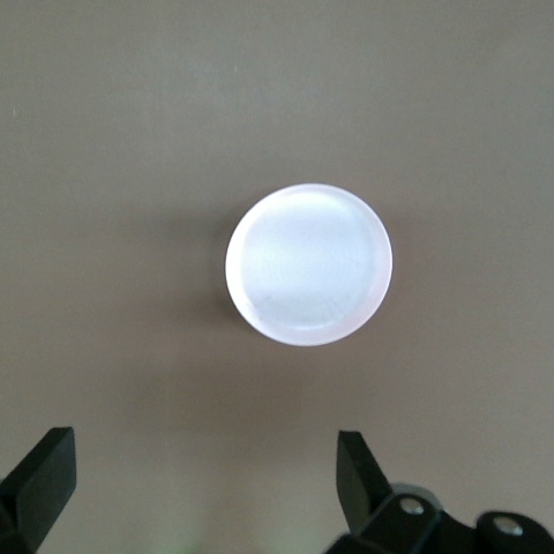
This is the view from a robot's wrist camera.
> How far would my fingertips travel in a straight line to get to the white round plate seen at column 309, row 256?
about 37.0 centimetres
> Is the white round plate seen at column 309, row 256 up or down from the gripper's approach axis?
up
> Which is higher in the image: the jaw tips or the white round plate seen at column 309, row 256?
the white round plate seen at column 309, row 256
